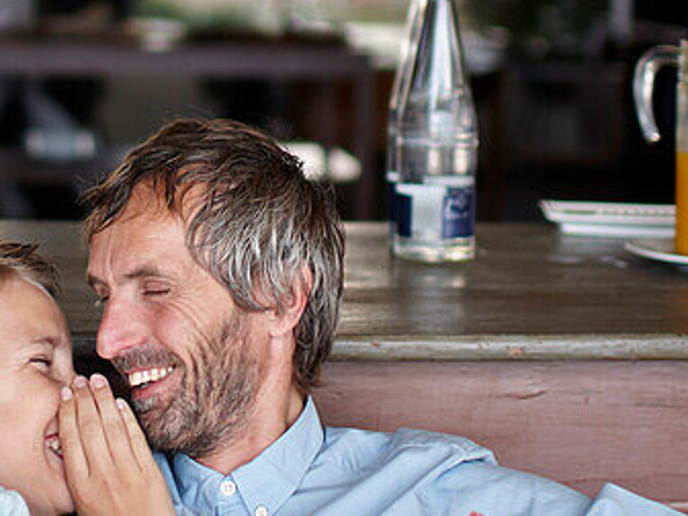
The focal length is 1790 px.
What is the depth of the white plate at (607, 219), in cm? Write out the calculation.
Opposite edges: (539, 212), (676, 217)
True size ≈ 18.5 cm
Size in pixels = √((676 − 539)² + (217 − 212)²) = 137 px
Depth = focal length × true size ÷ size in pixels = 1790 × 18.5 ÷ 137 = 241.7 cm
